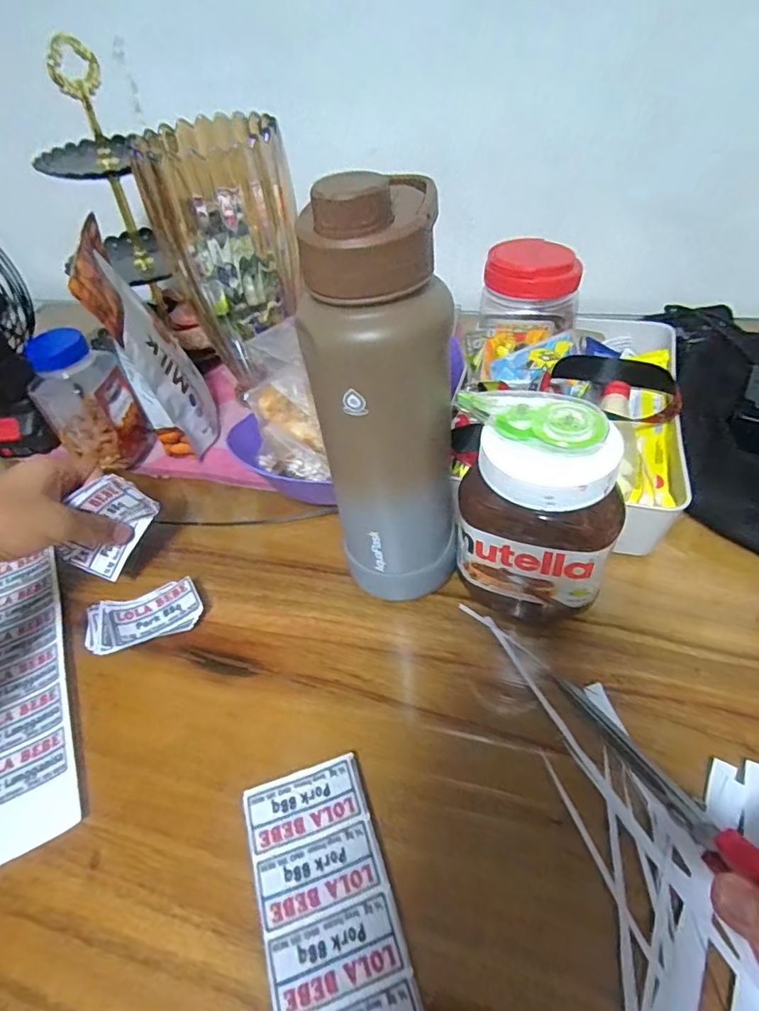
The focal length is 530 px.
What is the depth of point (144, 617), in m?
0.439
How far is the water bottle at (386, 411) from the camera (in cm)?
35.7
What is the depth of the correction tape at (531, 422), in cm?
32.9
